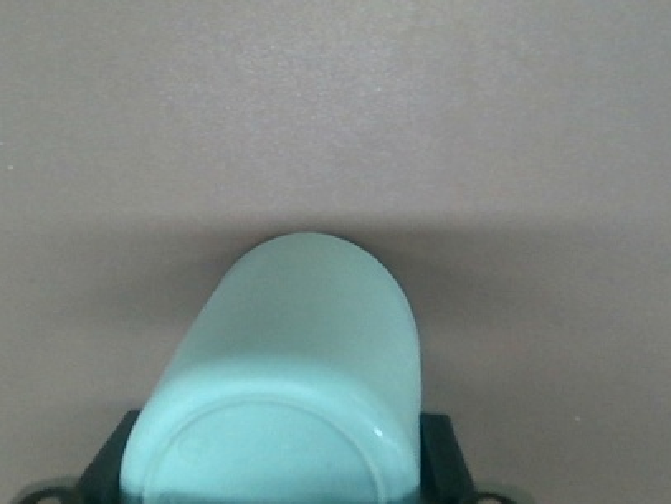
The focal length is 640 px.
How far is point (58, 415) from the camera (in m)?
0.201
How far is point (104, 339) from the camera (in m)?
0.199
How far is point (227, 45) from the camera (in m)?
0.190
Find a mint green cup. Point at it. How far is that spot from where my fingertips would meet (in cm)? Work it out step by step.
Where the fingertips would meet: at (292, 445), depth ≈ 16.4 cm
Mint green cup: at (270, 465), depth ≈ 11.7 cm
Forward = object depth − fingertip depth = 11.7 − 16.4 = -4.7 cm
Right of the fingertips ≈ -0.1 cm
Down from the fingertips ≈ -1.3 cm
Total distance = √(forward² + right² + down²) = √((-4.7)² + (-0.1)² + (-1.3)²) = 4.9 cm
